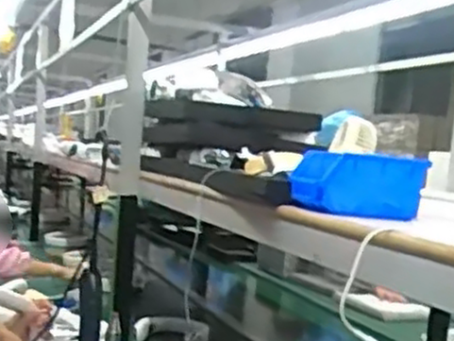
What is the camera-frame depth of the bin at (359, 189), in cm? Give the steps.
Edge pixels: (288, 175), (422, 188)
Actual size across the line of sight: about 17.0 cm
Size in pixels = sqrt((422 - 288)^2 + (188 - 175)^2) = 135 px
Focal length: about 740 px
Depth = focal length * actual size / size in pixels = 740 * 17.0 / 135 = 93.2 cm
